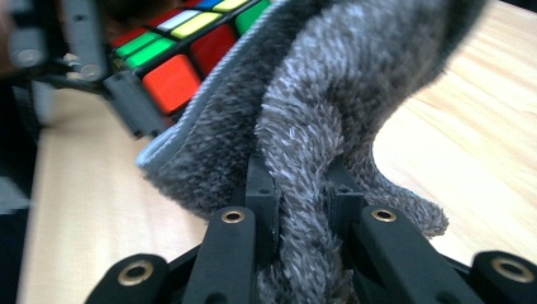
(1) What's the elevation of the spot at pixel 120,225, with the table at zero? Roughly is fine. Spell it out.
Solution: zero centimetres
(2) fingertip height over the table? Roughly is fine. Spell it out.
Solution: nine centimetres
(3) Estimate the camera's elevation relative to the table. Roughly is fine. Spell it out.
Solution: eighteen centimetres
